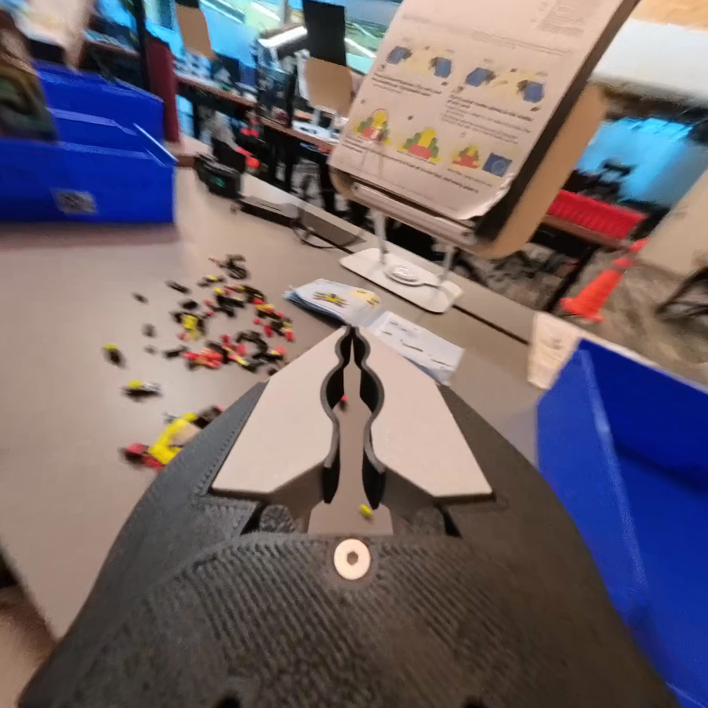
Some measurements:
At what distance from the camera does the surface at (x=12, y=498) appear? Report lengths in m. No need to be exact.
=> About 0.2 m from the camera.
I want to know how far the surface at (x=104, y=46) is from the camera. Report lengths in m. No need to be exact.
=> Roughly 2.8 m from the viewpoint.
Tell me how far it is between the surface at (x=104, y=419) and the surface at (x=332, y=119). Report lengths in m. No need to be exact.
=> Roughly 2.7 m.
